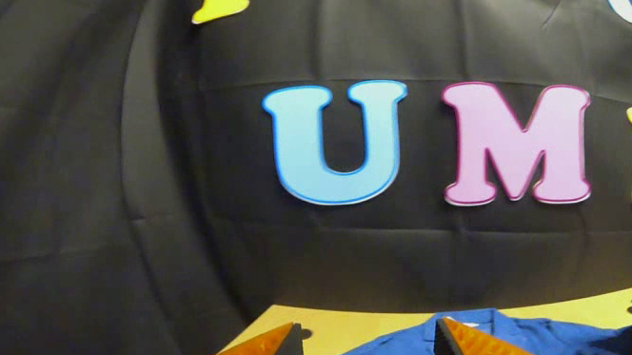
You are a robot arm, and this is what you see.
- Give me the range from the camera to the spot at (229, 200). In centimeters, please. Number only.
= 78.8
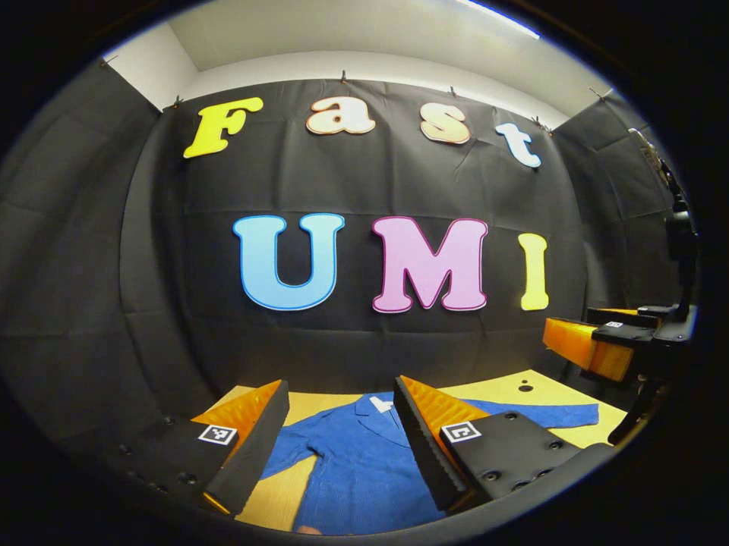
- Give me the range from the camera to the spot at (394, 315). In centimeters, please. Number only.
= 69.8
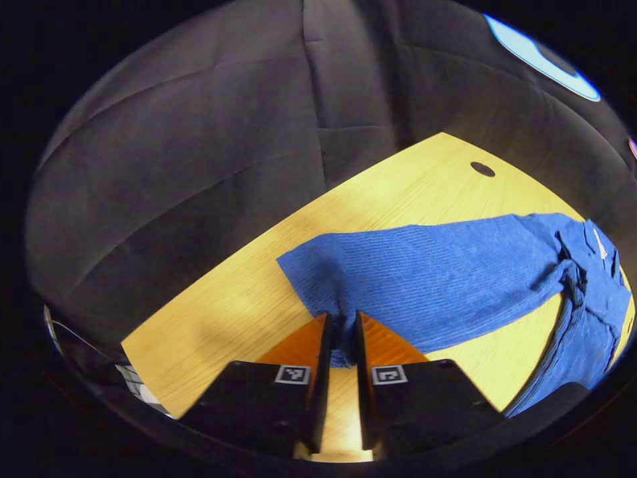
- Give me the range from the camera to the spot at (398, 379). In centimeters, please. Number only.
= 5.7
